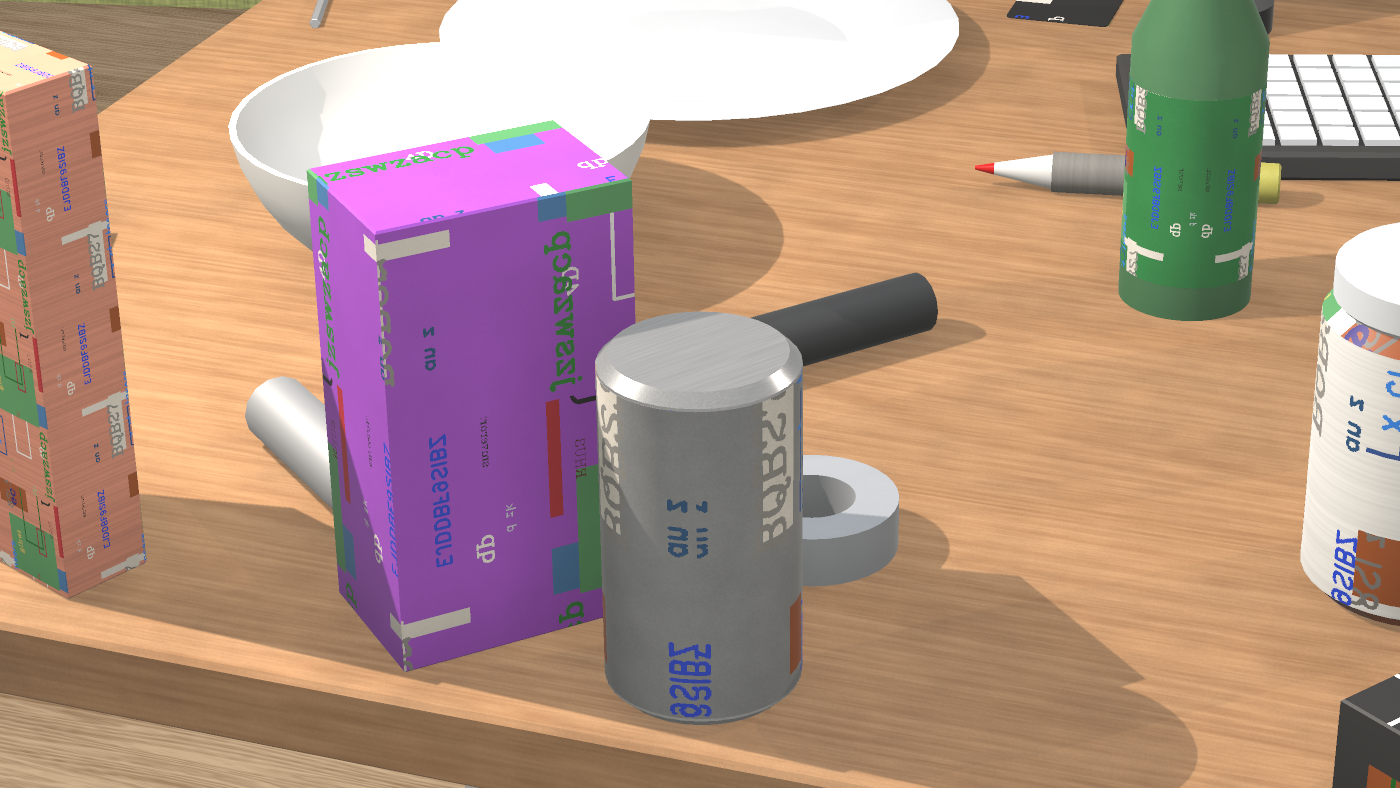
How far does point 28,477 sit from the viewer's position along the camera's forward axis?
105.6 centimetres

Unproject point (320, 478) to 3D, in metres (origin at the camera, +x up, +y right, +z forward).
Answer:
(-0.031, -0.139, 1.109)

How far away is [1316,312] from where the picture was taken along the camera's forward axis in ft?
4.14

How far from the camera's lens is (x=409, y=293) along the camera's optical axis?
0.96 m

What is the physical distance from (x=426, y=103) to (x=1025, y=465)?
0.38m

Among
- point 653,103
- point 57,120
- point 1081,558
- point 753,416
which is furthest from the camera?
point 653,103

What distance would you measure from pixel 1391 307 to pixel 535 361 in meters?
0.28

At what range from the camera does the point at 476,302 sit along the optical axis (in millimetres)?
975

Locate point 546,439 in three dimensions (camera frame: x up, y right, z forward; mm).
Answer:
(-15, -51, 1009)

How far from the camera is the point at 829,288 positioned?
1.29 meters

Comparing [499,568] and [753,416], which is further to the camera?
[499,568]

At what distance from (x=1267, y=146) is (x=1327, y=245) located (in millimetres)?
83

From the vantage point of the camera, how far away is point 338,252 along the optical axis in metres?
0.98

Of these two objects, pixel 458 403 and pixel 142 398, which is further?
pixel 142 398

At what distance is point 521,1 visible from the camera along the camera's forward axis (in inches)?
62.45

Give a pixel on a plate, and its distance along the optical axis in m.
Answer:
(728, 47), 1.543 m

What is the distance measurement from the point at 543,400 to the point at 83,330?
164mm

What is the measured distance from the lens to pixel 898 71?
1.48m
